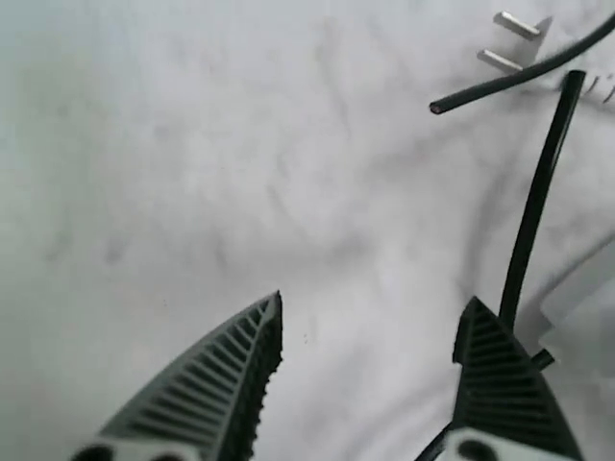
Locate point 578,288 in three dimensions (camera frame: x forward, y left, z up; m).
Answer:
(0.141, -0.090, -0.020)

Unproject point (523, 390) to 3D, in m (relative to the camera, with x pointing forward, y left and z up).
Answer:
(0.085, -0.043, -0.032)

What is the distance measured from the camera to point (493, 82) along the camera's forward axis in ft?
0.44

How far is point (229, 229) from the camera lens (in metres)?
0.15

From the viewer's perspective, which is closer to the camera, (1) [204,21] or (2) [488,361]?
(2) [488,361]

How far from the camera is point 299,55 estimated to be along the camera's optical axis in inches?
5.71

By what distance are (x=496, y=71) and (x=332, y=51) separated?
0.172 ft

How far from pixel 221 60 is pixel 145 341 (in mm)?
103

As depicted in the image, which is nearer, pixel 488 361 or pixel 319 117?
pixel 488 361

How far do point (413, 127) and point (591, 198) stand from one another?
0.200 ft

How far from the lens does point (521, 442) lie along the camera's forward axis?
0.247ft

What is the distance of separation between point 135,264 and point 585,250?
15.3 centimetres

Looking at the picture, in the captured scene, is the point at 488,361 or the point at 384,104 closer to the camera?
the point at 488,361

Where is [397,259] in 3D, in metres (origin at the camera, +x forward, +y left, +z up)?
(0.148, -0.034, -0.012)

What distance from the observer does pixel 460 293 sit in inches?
5.78

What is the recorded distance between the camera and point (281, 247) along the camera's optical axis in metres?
0.15

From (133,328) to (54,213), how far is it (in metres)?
0.05

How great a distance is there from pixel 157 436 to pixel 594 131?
149mm

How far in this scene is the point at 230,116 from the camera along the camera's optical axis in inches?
5.89

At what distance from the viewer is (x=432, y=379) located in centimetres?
15.1

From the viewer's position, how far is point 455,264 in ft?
0.48

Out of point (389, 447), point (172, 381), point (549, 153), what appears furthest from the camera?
point (389, 447)

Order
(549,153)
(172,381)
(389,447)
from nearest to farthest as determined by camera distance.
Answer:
(172,381), (549,153), (389,447)
